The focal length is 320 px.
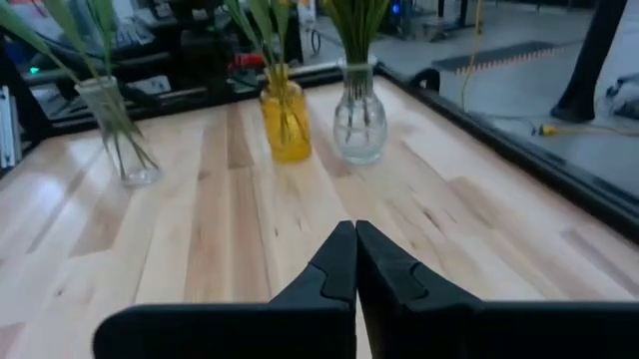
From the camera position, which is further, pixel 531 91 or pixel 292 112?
pixel 531 91

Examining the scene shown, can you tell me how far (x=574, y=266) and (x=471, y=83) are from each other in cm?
331.4

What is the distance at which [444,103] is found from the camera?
1.840 ft

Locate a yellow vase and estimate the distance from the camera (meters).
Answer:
(285, 126), 0.441 meters

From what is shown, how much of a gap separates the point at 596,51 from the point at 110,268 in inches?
113.80

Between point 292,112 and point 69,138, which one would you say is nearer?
point 292,112

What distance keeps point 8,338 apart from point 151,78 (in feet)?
2.833

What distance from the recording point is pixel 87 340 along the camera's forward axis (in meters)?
0.265

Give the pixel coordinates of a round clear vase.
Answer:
[360,126]

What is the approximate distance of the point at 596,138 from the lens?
212.8 cm

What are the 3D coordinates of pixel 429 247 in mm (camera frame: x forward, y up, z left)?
(310, -64, -102)

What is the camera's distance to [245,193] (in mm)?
420

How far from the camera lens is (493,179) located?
38.9 cm

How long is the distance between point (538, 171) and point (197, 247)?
399 millimetres

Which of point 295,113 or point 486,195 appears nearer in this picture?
point 486,195

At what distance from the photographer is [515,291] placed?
0.261 meters

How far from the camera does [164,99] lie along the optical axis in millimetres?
728

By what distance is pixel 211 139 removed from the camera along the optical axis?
0.576 meters

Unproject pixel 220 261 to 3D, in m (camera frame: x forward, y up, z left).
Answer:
(0.324, -0.081, 0.104)
